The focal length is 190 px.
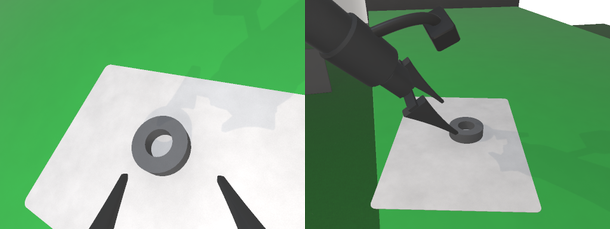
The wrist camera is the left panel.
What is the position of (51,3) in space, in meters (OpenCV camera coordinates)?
(-0.269, -0.296, 0.529)

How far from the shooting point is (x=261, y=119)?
200 mm

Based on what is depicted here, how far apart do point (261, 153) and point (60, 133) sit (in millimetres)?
274

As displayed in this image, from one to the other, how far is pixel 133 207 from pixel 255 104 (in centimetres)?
17.6

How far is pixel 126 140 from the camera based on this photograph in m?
0.251

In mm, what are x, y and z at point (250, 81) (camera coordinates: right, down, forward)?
(118, -40, 224)

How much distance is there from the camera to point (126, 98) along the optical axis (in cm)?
28.3

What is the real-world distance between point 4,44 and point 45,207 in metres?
0.462

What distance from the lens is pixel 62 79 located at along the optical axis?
0.359 metres

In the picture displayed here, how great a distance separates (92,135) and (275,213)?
0.230 meters

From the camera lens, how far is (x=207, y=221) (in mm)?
178

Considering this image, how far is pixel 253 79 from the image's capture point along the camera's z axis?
224 millimetres

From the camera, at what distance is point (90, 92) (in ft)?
1.037

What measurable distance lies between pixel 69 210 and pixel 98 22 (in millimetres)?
348

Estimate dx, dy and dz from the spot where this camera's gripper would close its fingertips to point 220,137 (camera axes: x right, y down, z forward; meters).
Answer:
(0.060, -0.023, 0.062)

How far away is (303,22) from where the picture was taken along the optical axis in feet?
0.761

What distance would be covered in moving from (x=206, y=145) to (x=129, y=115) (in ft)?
0.371

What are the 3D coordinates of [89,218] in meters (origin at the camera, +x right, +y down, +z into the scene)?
(-0.071, 0.118, 0.223)

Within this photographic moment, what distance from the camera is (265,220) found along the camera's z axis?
6.36 inches
